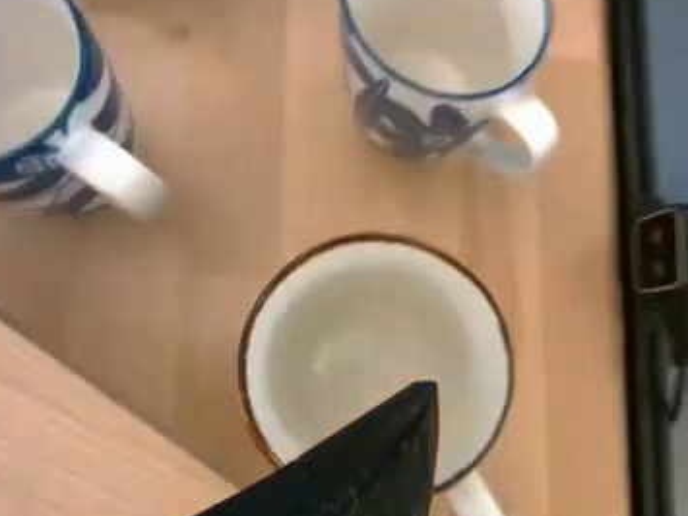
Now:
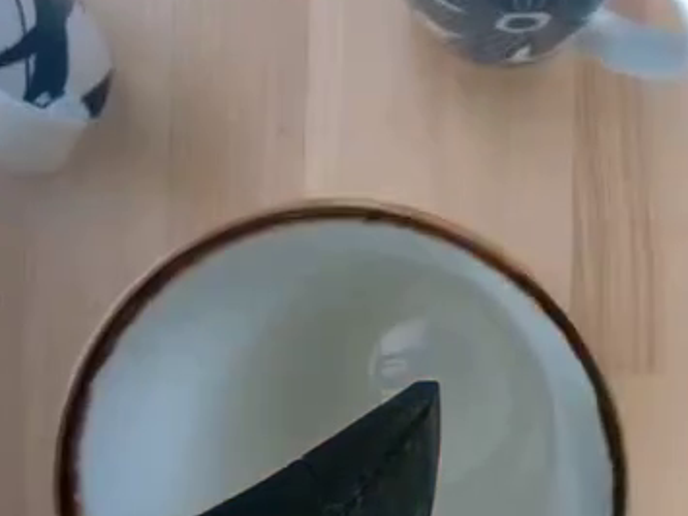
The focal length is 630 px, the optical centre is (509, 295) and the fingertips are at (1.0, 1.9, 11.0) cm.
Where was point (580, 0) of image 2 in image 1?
[470, 131]
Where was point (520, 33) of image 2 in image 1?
[435, 146]
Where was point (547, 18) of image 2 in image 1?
[451, 138]
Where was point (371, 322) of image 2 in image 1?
[339, 326]
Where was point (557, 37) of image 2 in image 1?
[452, 147]
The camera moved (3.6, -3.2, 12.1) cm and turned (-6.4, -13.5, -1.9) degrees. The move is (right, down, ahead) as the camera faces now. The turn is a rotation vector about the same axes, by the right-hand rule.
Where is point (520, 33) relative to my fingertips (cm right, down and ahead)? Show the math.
In image 1: (435, 146)
Lens distortion: small
Without the rotation = (435, 146) rotated by (6.4, 13.5, 1.9) degrees = (591, 69)
Disparity in x = 591 - 520 = 71 px
Pixels from centre = 591 - 509 = 82 px
Depth = (focal length · move right - pixels from centre · move ahead) / disparity = (630 · 3.6 - 82 · 12.1) / 71 = (2268 - 992.2) / 71 = 1275.8 / 71 = 18.0 cm
Right of the camera = (x - centre x) · depth / focal length = (520 - 509) · 18.0 / 630 = 0.3 cm
Down from the camera = (y - centre y) · depth / focal length = (33 - 295) · 18.0 / 630 = -7.5 cm
From the fingertips = (right, down, depth) - fingertips = (0.3, -7.5, 18.0) - (1.0, 1.9, 11.0) = (-0.7, -9.4, 7.0) cm
Between the fingers? no
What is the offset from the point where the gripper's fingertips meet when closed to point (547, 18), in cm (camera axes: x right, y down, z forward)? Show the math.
In image 1: (451, 138)
Lens distortion: small
Without the rotation = (451, 138) rotated by (6.4, 13.5, 1.9) degrees = (608, 60)
Disparity in x = 608 - 547 = 61 px
Pixels from centre = 608 - 509 = 99 px
Depth = (focal length · move right - pixels from centre · move ahead) / disparity = (630 · 3.6 - 99 · 12.1) / 61 = (2268 - 1197.9) / 61 = 1070.1 / 61 = 17.5 cm
Right of the camera = (x - centre x) · depth / focal length = (547 - 509) · 17.5 / 630 = 1.1 cm
Down from the camera = (y - centre y) · depth / focal length = (18 - 295) · 17.5 / 630 = -7.7 cm
From the fingertips = (right, down, depth) - fingertips = (1.1, -7.7, 17.5) - (1.0, 1.9, 11.0) = (0.1, -9.6, 6.5) cm
Between the fingers? no
